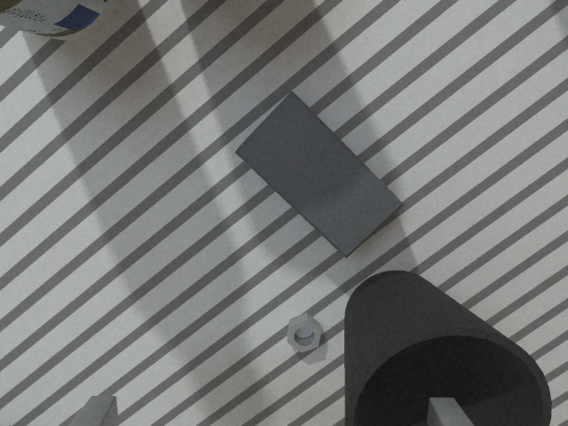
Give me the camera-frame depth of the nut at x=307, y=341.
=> 24.1 cm
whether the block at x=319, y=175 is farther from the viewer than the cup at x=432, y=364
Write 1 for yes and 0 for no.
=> 0
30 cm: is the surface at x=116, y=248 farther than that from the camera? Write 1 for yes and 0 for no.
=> 0
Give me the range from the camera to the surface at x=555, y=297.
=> 24.1 cm
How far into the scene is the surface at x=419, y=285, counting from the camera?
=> 20.8 cm
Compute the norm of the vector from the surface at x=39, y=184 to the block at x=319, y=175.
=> 13.6 cm
